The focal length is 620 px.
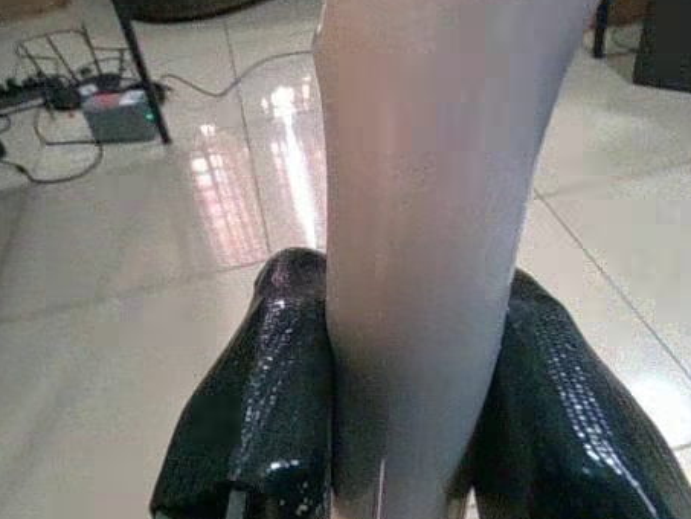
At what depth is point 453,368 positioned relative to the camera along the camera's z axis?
0.065 m

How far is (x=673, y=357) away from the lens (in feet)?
2.778

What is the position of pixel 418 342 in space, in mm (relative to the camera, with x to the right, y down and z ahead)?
(7, 8, 63)

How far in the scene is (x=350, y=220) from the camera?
6.1 centimetres

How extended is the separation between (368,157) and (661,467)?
0.127 feet

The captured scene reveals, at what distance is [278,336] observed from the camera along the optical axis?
2.55 inches

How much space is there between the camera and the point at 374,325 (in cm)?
6.4

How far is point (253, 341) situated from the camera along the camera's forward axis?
0.065 meters

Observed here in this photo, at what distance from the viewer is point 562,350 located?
6.6 centimetres

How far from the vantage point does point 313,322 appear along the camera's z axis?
0.067 metres

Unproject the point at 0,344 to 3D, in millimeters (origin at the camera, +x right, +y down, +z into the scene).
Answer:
(-548, 134, 988)

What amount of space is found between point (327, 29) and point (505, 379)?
0.131 ft

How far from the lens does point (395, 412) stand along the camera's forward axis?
0.223 feet

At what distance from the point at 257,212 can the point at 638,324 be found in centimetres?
66.9

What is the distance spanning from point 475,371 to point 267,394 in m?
0.022

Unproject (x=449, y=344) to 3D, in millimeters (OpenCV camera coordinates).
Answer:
(10, 8, 63)

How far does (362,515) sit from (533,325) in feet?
0.107
